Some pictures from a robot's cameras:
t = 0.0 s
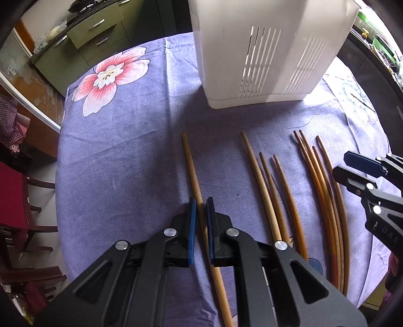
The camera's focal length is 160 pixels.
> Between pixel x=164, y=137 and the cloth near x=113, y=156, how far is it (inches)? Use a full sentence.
Taking depth into account, the cloth near x=113, y=156 and pixel x=164, y=137 are 2.4 inches apart.
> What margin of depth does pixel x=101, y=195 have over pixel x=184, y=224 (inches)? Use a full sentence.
Relative to the camera, pixel x=101, y=195 is deeper than pixel x=184, y=224 by 1.9 inches.
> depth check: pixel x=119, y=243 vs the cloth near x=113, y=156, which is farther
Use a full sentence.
Depth comparison of pixel x=119, y=243 and the cloth near x=113, y=156: the farther is the cloth near x=113, y=156.
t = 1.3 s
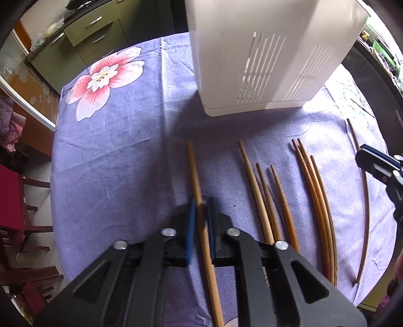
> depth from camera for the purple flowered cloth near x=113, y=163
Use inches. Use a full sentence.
Along the camera's viewing axis, the purple flowered cloth near x=113, y=163 is 5.6 inches out.
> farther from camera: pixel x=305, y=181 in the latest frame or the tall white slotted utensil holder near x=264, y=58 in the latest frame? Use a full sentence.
Of the pair pixel x=305, y=181 in the latest frame and the tall white slotted utensil holder near x=264, y=58 in the latest frame, the one farther out is pixel x=305, y=181 in the latest frame.
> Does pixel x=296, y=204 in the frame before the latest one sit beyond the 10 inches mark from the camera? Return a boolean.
false
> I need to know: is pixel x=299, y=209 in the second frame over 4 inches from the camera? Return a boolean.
true
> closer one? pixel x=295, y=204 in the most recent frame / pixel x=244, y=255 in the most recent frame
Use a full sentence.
Of pixel x=295, y=204 in the most recent frame and pixel x=244, y=255 in the most recent frame, nearest the camera position is pixel x=244, y=255 in the most recent frame.
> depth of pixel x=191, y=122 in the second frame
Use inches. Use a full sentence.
Pixel x=191, y=122 in the second frame has a depth from the camera of 5.9 inches.
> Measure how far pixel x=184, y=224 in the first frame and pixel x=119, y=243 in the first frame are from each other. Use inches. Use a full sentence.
Between pixel x=184, y=224 in the first frame and pixel x=119, y=243 in the first frame, the distance is 1.6 inches.
